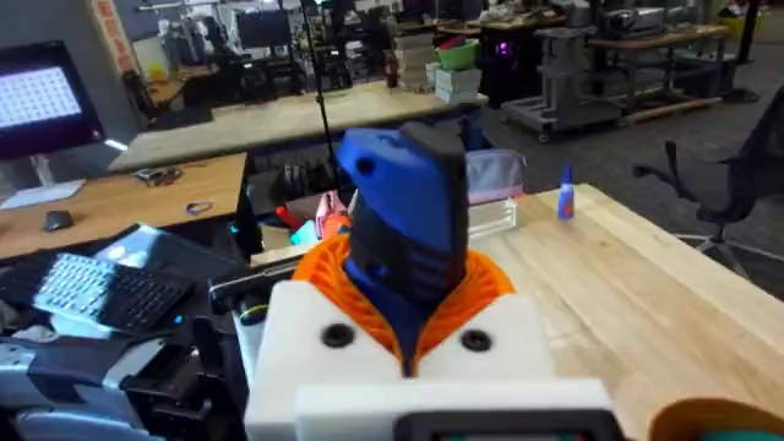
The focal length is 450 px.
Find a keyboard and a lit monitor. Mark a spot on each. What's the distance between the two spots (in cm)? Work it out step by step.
Keyboard: at (91, 284), depth ≈ 85.2 cm
Lit monitor: at (44, 99), depth ≈ 167.2 cm
Gap across the image ≈ 92.5 cm
Depth gap = 167.2 - 85.2 = 82.0 cm
Straight-line distance = √(gap across the image² + depth gap²) = √(92.5² + 82.0²) = 123.6 cm
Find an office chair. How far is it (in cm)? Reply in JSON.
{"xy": [735, 195], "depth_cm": 161.4}
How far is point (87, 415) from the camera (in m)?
0.410
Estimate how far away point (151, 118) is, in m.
3.384
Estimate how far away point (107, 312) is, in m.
0.783
